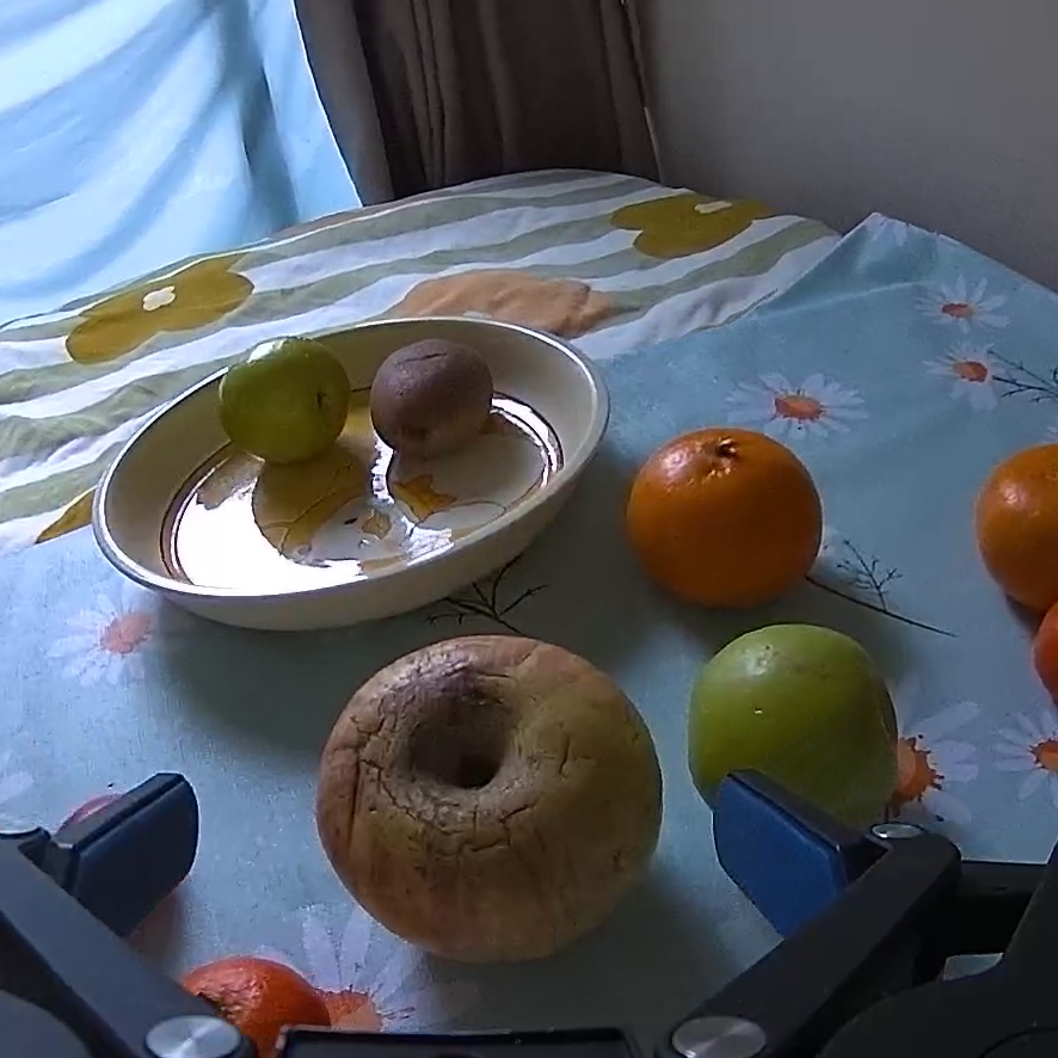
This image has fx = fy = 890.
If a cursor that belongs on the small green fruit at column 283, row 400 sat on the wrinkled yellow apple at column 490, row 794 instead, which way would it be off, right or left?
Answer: right
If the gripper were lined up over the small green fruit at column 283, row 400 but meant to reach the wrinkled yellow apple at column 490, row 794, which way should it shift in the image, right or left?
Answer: right
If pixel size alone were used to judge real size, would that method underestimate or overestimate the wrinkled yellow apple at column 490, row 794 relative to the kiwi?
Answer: overestimate
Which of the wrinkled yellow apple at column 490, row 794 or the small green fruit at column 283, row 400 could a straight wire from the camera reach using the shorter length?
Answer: the wrinkled yellow apple
